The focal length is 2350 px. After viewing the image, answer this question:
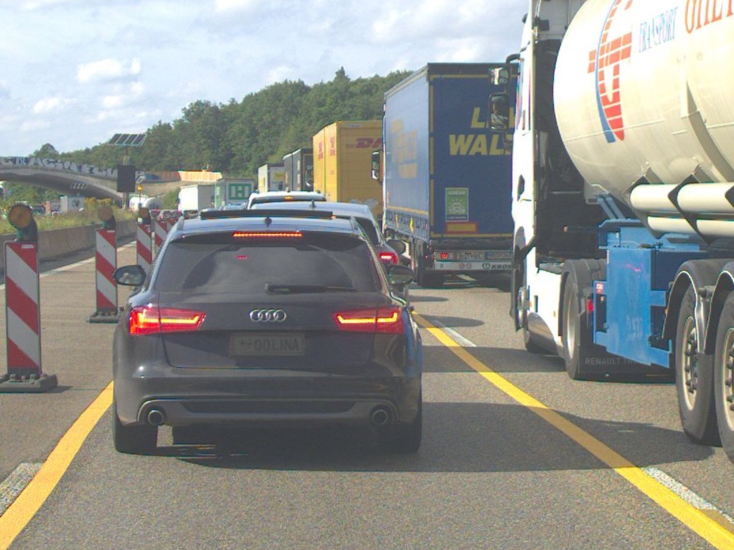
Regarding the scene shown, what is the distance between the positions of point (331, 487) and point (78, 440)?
2.78 metres

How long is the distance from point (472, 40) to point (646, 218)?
20.6 metres

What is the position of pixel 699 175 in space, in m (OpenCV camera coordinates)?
(2.39, -0.71, 16.92)

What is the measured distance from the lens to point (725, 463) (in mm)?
13980

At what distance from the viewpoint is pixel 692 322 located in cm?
1568

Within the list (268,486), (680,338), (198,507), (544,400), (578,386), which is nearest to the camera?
(198,507)

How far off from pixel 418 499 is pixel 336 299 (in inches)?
62.4

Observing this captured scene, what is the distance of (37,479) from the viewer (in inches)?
509

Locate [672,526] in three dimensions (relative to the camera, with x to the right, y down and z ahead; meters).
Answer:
(1.43, 1.17, 11.07)

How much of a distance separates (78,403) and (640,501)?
6798 millimetres

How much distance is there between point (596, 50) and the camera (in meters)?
20.1

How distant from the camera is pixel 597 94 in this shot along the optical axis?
64.2 ft

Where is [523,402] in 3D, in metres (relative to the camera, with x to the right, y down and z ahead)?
(1.21, 0.98, 18.23)

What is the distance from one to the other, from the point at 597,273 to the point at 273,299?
719 centimetres

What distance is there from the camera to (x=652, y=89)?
55.0ft

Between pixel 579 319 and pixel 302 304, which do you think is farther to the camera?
pixel 579 319

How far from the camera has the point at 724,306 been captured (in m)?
14.3

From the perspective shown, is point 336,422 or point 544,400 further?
point 544,400

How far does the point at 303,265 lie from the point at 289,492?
1.63m

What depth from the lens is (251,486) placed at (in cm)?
1266

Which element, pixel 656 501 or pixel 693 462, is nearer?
pixel 656 501

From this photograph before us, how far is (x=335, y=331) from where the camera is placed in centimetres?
1330

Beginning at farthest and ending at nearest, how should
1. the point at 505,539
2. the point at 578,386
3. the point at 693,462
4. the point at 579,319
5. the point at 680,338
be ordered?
the point at 579,319, the point at 578,386, the point at 680,338, the point at 693,462, the point at 505,539
